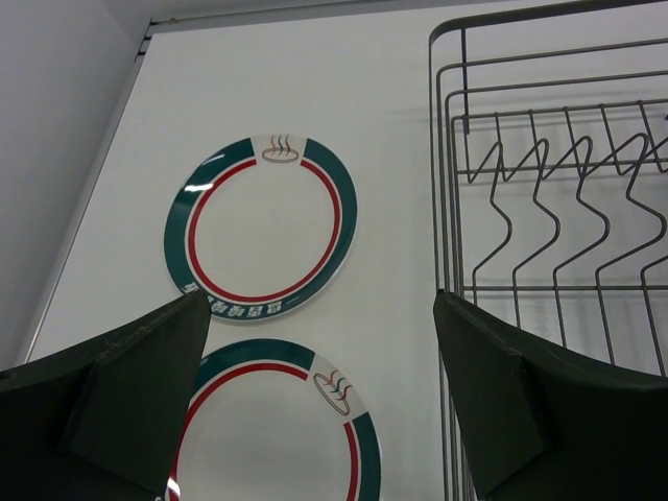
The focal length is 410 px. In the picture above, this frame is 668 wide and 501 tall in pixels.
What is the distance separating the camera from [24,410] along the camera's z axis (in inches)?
2.40

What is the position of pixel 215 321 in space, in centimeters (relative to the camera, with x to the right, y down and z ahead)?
(-11.4, 6.6, 38.2)

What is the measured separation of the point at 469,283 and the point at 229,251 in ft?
0.750

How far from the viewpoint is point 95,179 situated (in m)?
0.493

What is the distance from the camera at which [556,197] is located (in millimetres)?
361

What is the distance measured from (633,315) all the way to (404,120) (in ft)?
0.885

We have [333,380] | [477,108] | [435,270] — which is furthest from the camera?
[477,108]

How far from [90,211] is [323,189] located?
0.281 meters

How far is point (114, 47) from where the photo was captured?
2.085 feet

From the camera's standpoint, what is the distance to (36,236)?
20.89 inches

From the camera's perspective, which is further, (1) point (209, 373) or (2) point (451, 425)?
(1) point (209, 373)

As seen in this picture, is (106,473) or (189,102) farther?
(189,102)

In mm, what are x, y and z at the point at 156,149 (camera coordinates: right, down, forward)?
(-217, -121, 486)

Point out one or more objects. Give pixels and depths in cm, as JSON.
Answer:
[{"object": "flat green-banded white plate", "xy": [261, 230], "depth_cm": 40.9}]

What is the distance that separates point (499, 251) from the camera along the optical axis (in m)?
0.353

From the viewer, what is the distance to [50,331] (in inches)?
16.58

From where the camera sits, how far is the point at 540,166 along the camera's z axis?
0.373 m

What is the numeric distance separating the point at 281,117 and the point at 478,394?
0.418 metres
